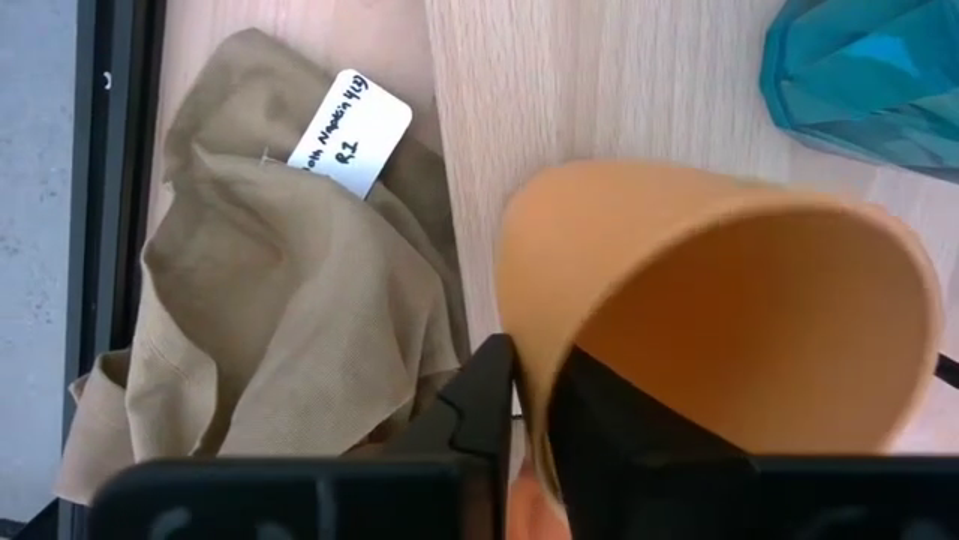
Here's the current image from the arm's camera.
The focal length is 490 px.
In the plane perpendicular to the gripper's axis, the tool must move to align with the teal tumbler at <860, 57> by 3.3 inches right and 2.6 inches up.
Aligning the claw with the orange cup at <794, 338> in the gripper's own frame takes 2.5 inches right and 0.1 inches up.
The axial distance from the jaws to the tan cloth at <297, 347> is 1.4 inches.
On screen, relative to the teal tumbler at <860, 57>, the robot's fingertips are lower.
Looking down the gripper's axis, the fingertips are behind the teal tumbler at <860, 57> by 1.4 inches.
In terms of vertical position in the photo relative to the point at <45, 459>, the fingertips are further up.
